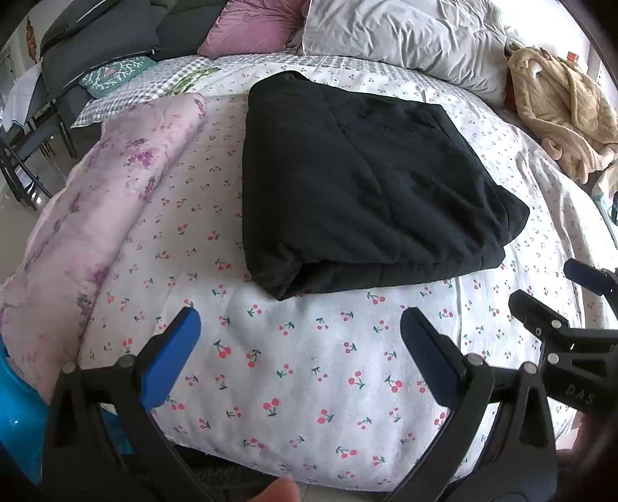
Given pixel (376,358) and pixel (199,189), return the one farther from the camera. -> pixel (199,189)
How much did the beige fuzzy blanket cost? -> Can't tell from the photo
Say which is nearer to the lens: the black garment @ (359,189) or pixel (178,204). -> black garment @ (359,189)
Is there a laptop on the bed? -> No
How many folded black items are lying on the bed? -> One
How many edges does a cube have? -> Twelve
Tell me how far into the scene pixel (244,424) sits, measured from the camera. Report lengths in centimetres. Digits only. -> 15.6
Give me the range from the camera to the cherry-print bed sheet @ (309,379). Report lengths in centimetres. Digits only. -> 18.1
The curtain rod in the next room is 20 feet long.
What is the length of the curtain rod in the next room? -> 20 feet
